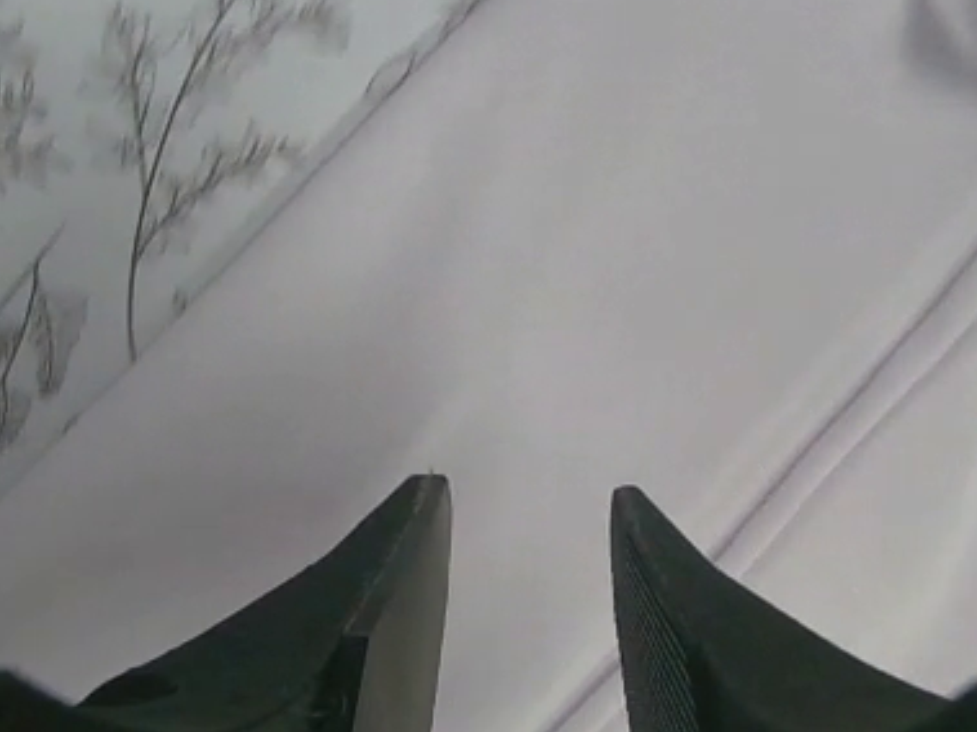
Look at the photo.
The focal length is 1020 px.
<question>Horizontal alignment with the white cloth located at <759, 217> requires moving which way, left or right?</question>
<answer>right</answer>
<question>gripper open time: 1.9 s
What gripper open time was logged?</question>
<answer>The logged gripper open time was 1.9 s.</answer>
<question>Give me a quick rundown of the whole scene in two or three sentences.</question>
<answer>The view is mostly pale, plain fabric with soft creases and a seam-like fold running diagonally on the right. In the top left there's a white area printed with dark, thin plant-like sprigs. Two dark gripper jaws come in from the bottom edge, open.</answer>
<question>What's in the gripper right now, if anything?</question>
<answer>Nothing held, jaws are open</answer>
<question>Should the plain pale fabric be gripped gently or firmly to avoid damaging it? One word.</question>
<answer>Gently</answer>
